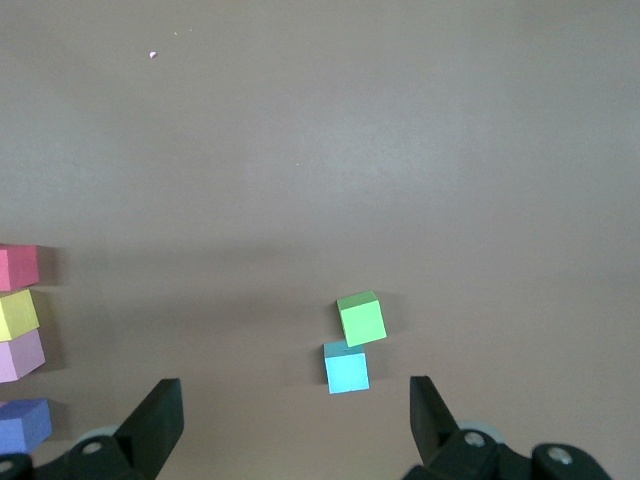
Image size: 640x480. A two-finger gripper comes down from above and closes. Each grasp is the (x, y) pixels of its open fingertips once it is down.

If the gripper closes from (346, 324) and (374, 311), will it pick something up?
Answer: No

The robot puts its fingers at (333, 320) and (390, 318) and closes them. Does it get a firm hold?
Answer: Yes

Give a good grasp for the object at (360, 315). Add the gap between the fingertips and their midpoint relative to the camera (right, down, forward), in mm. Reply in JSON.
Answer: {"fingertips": [[336, 323], [385, 311]], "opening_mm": 79, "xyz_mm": [60, 118, 603]}

